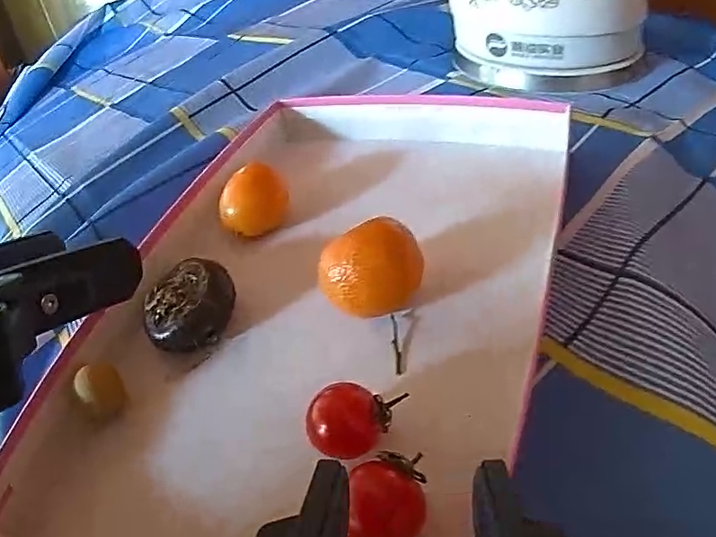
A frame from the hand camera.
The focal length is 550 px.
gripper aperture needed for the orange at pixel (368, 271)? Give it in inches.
Roughly 1.6in.

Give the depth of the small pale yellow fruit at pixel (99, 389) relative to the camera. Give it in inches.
Roughly 7.9in.

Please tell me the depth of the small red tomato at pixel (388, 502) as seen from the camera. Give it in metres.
Roughly 0.152m.

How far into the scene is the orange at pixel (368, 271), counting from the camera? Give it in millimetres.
Roughly 205mm.

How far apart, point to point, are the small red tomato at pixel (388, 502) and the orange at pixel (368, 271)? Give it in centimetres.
Roughly 8.9cm.

